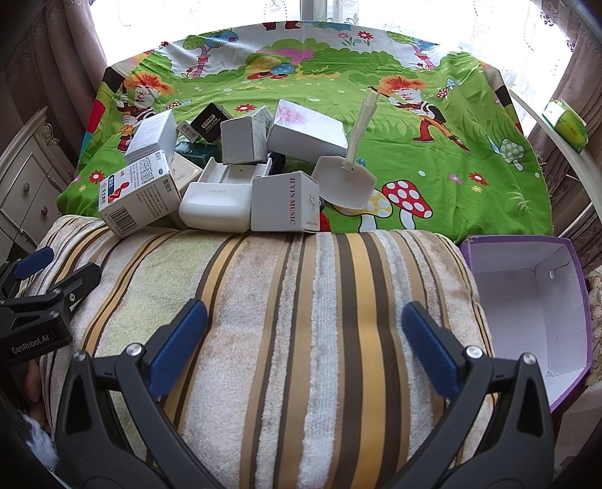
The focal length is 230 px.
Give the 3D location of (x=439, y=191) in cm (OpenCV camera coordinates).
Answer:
(16.6, -5.2, 24.7)

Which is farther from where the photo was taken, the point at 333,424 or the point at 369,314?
the point at 369,314

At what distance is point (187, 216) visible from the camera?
0.163 meters

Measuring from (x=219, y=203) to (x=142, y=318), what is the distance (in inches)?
3.91

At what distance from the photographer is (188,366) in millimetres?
78

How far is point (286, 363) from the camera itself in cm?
8.0

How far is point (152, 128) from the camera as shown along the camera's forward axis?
0.189 meters

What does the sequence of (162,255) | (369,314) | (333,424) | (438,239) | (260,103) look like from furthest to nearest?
(260,103)
(438,239)
(162,255)
(369,314)
(333,424)

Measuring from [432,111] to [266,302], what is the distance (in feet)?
1.547

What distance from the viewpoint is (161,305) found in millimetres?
99

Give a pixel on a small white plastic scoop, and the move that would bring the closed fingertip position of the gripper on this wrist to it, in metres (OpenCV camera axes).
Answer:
(344,176), offset (0.040, -0.095, 0.101)

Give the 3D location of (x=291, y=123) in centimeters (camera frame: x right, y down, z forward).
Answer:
(-1.4, -11.6, 22.4)

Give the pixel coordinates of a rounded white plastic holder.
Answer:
(215, 202)

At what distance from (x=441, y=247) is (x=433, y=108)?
1.267 ft

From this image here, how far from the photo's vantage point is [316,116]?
0.254m

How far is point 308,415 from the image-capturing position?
0.213 ft

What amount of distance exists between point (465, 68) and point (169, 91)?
0.690 m

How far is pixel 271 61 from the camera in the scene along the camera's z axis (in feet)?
1.471

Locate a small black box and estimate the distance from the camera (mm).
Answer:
[211, 122], 227 mm
